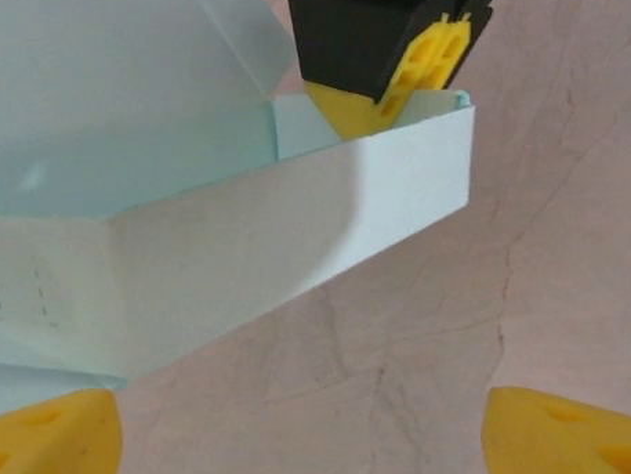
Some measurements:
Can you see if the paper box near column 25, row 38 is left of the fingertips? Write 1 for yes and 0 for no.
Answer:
1
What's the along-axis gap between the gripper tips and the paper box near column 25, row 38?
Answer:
approx. 5.8 inches
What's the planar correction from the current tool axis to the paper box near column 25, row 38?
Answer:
4.1 inches to the left, then 1.7 inches up
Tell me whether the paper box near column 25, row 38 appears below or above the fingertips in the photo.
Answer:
above
